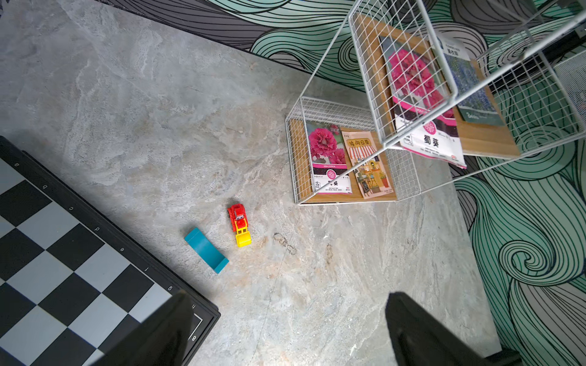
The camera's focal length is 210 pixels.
[request] Which one's nearer to the gripper jaws — the bottom tier or the red-yellow toy vehicle? Reply in plain English.
[reply] the red-yellow toy vehicle
[request] remaining end effector advance to the blue block? Reply in plain English.
[reply] Looks like 19.8 centimetres.
[request] Would the gripper still be short of the chessboard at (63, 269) after advancing 20 centimetres in the direction it points? Write 1 for yes and 0 for no.
[reply] 0
[request] Tell me whether the chessboard sits left of the fingers. Write 1 for yes and 0 for no.
[reply] 1
